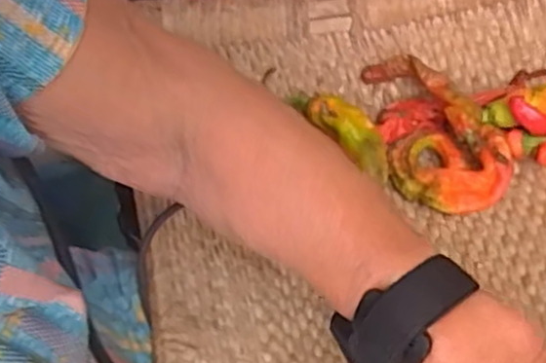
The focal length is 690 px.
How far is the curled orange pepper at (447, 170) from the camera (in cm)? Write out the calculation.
Opposite edges: (387, 149), (505, 193)
Real size ≈ 8.5 cm
Apparent size = √((505 − 387)² + (193 − 149)²) = 126 px
Distance = focal length × real size ÷ apparent size = 690 × 8.5 ÷ 126 = 46.5 cm
